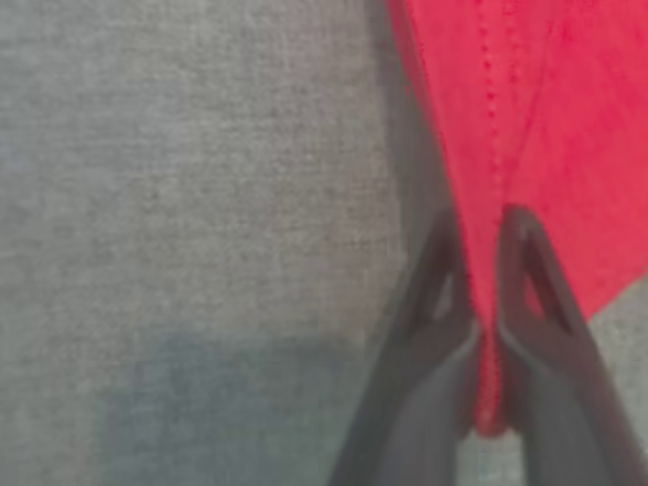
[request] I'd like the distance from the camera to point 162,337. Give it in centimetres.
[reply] approx. 11.3cm
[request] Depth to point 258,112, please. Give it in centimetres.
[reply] approx. 11.0cm
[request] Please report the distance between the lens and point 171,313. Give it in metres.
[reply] approx. 0.113m
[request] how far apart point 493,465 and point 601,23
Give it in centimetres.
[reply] approx. 7.5cm
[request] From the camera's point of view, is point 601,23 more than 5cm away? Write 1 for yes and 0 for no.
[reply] 1
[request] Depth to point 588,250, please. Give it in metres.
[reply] approx. 0.106m
